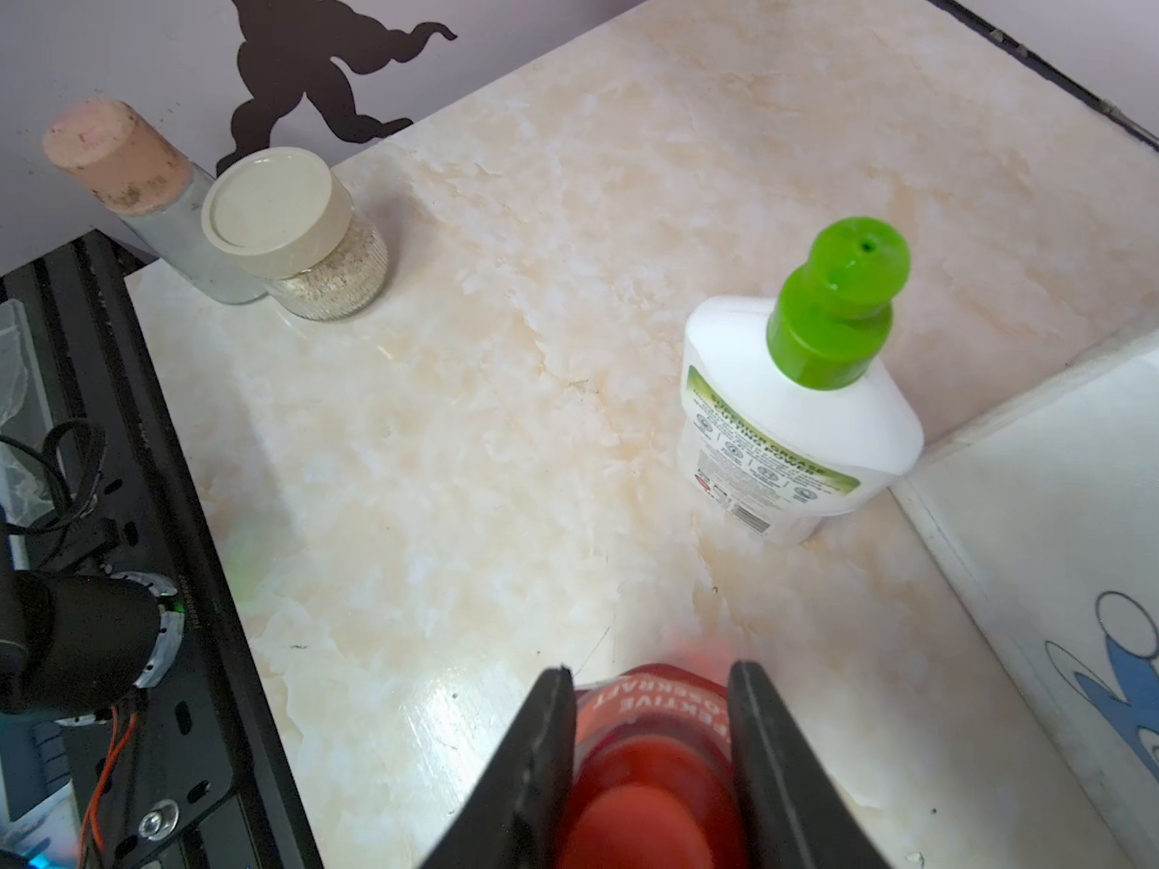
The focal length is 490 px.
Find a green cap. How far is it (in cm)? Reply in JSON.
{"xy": [832, 315], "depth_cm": 12.0}
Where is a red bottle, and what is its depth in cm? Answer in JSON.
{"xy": [649, 807], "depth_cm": 6.6}
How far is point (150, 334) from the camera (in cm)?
35.0
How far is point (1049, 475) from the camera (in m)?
0.198
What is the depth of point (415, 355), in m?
0.339
